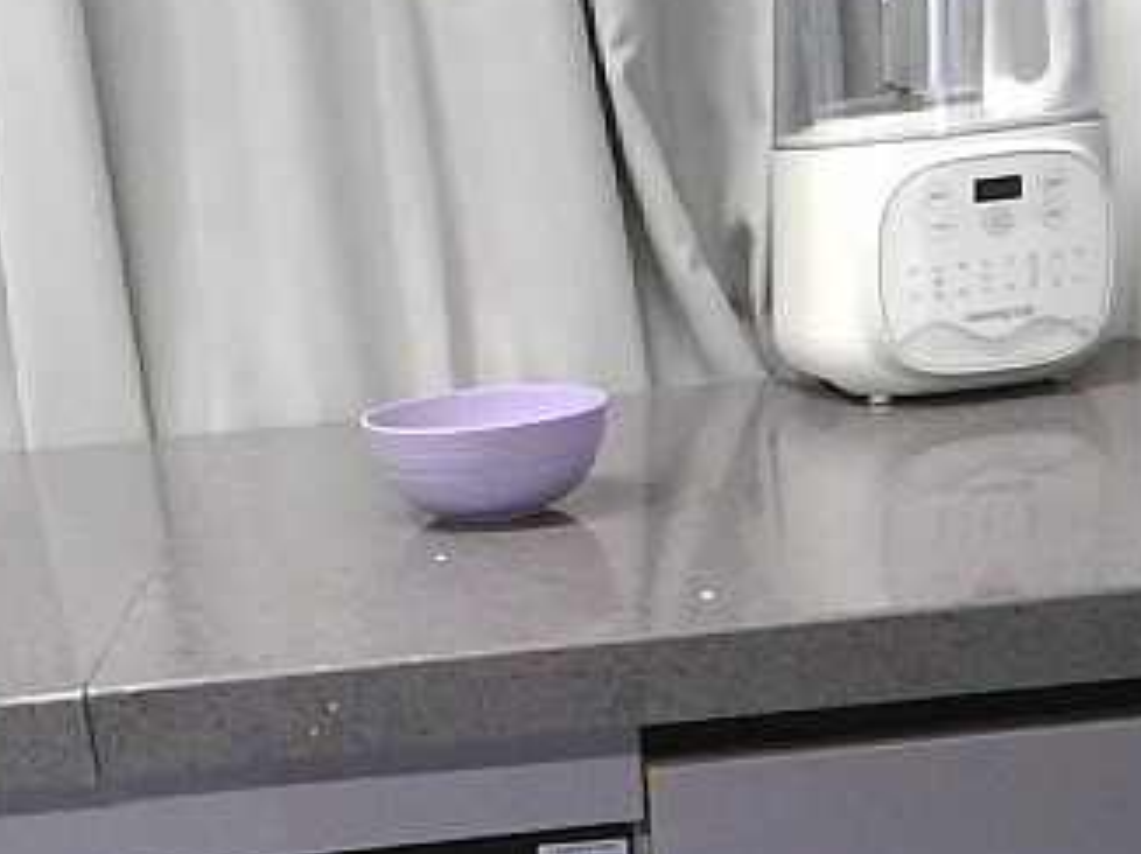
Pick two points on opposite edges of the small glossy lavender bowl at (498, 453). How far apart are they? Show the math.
Physical size ≈ 11.4 cm
Edge pixels: (379, 453), (596, 453)
Apparent size = 596 - 379 = 217 px
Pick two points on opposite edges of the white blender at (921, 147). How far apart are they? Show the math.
Physical size ≈ 20.7 cm
Edge pixels: (775, 147), (1104, 147)
Apparent size = 1104 - 775 = 329 px
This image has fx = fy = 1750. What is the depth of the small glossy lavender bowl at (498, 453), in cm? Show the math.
Distance = focal length * physical size / apparent size = 1750 * 11.4 / 217 = 91.9 cm
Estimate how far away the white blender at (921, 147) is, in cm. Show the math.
Distance = focal length * physical size / apparent size = 1750 * 20.7 / 329 = 110.1 cm
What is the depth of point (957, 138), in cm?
109.5
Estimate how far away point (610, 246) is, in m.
1.31
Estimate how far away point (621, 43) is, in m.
1.26
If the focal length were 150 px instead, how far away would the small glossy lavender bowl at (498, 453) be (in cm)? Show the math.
Distance = focal length * physical size / apparent size = 150 * 11.4 / 217 = 7.9 cm
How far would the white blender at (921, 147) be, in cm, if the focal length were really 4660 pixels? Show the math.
Distance = focal length * physical size / apparent size = 4660 * 20.7 / 329 = 293.2 cm
